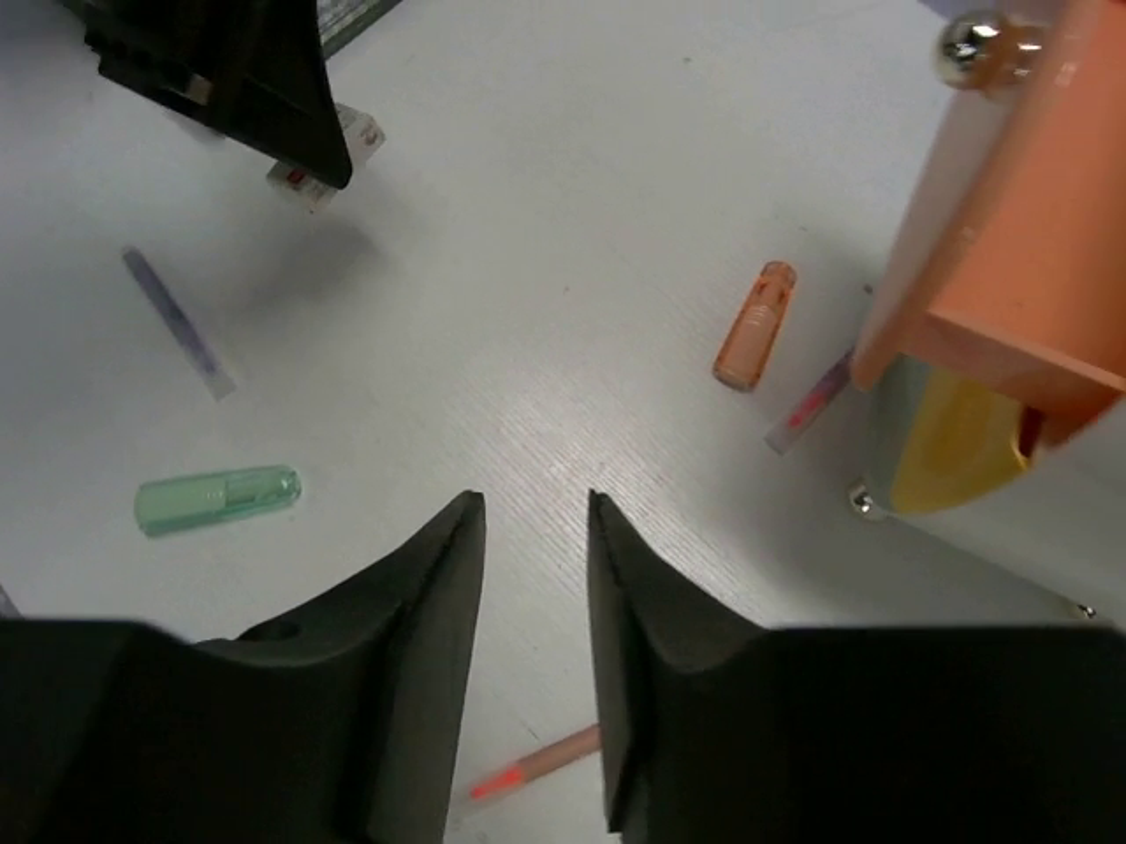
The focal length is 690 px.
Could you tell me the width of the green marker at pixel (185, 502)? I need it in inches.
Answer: It measures about 1.1 in.
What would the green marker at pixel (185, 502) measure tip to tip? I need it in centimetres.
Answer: It's about 8.6 cm long.
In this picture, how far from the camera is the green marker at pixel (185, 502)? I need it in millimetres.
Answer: That's 368 mm.
